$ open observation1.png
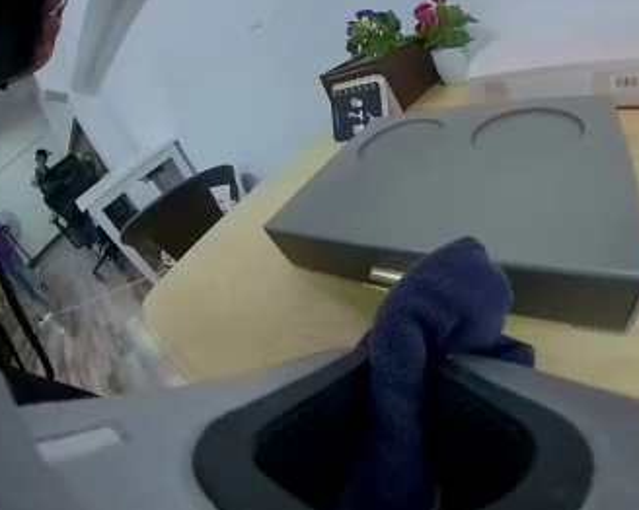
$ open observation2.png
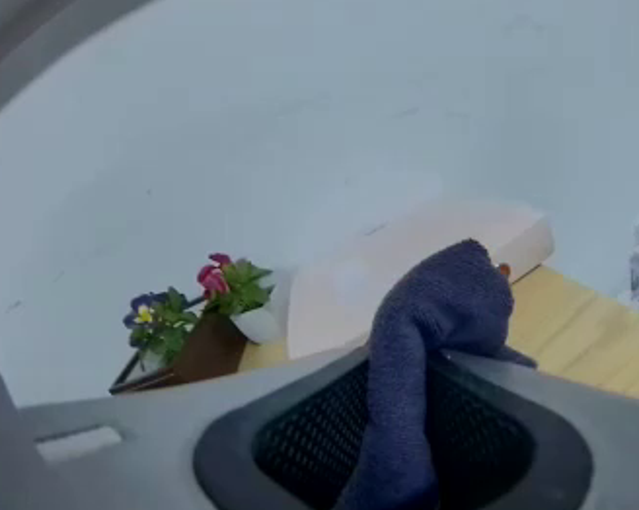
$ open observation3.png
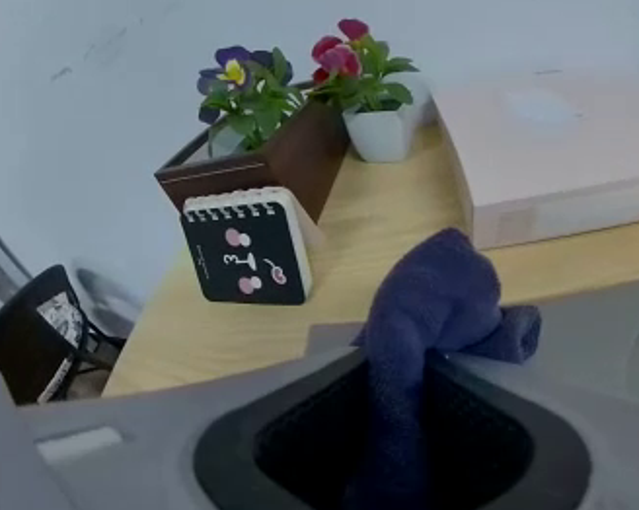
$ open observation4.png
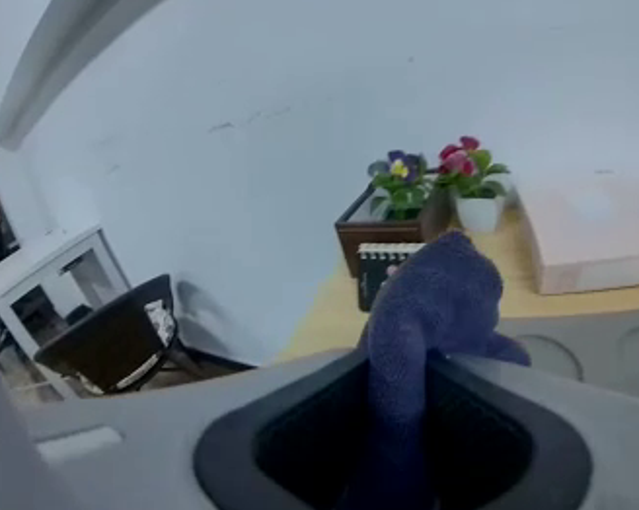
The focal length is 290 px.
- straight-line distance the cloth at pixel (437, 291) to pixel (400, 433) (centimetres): 5
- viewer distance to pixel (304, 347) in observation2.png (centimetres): 31
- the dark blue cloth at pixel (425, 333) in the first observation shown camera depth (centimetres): 10
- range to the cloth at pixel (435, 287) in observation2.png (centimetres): 10
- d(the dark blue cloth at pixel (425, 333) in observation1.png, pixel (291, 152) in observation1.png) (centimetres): 99
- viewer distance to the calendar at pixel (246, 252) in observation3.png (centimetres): 23
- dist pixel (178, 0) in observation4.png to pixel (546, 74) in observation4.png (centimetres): 79
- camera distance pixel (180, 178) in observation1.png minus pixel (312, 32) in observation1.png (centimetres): 109
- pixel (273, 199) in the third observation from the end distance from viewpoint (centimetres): 49
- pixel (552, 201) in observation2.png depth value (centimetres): 51
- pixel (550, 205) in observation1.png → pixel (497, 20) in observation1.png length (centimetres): 47
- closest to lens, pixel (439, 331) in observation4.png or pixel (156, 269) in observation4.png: pixel (439, 331) in observation4.png
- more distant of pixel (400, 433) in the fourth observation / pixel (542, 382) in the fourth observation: pixel (400, 433) in the fourth observation
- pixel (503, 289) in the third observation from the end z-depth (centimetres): 9
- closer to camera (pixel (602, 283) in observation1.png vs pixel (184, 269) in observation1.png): pixel (602, 283) in observation1.png
